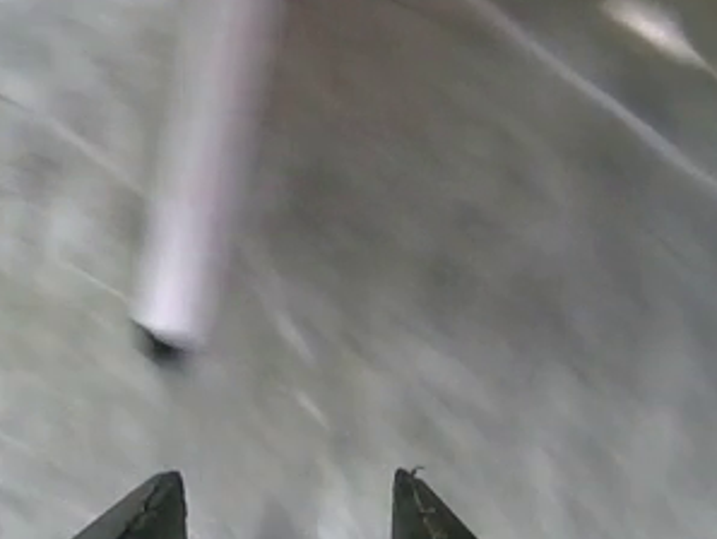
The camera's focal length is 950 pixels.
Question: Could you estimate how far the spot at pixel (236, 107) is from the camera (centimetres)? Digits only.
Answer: 20.7

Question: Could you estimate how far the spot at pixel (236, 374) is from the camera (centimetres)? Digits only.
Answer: 21.0

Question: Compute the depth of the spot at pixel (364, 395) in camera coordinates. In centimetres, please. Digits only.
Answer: 21.3

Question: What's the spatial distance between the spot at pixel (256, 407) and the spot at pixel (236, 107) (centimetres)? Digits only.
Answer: 6.6

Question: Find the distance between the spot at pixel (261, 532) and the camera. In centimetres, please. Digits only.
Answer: 21.3

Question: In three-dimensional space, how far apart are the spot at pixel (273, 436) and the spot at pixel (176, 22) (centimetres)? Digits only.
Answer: 9.2

